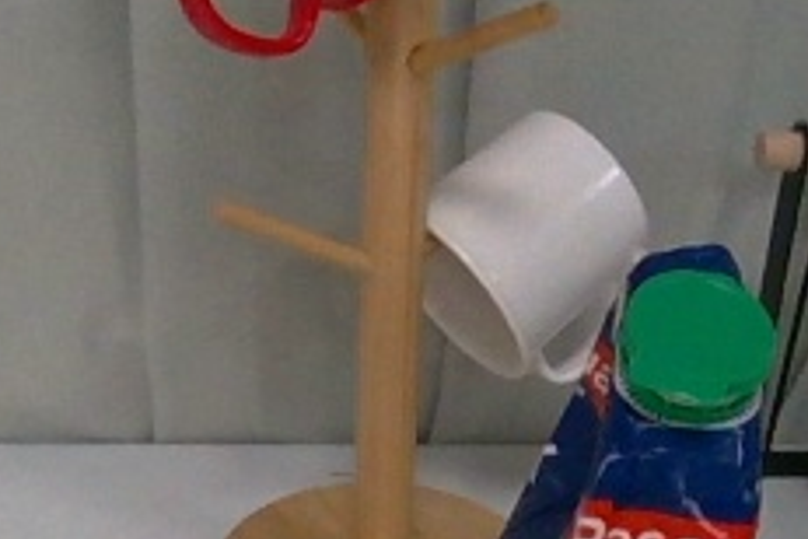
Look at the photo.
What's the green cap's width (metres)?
0.030 meters
